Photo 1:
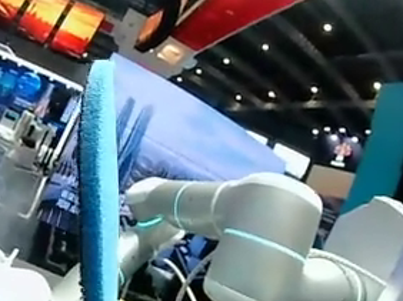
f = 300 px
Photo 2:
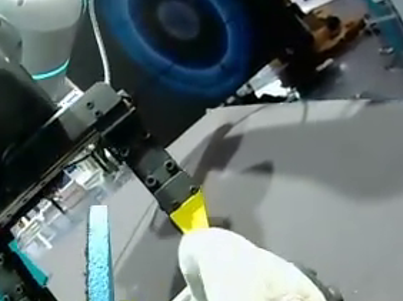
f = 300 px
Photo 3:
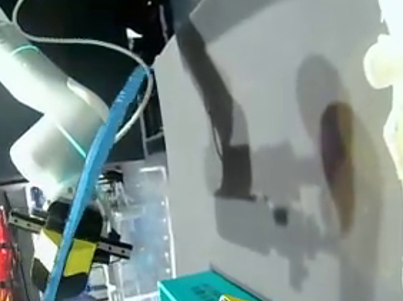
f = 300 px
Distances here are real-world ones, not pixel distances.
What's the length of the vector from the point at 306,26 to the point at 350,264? About 0.31 m.
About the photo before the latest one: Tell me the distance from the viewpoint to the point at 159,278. About 0.32 m from the camera.
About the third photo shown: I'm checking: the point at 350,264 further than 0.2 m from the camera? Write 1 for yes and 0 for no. 1
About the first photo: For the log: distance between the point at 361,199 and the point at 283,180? 2.00 m or so.
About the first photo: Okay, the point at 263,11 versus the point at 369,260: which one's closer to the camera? The closer one is the point at 369,260.
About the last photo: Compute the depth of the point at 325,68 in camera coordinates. I'd estimate 0.36 m.
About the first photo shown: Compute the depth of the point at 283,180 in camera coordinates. It's 0.36 m away.
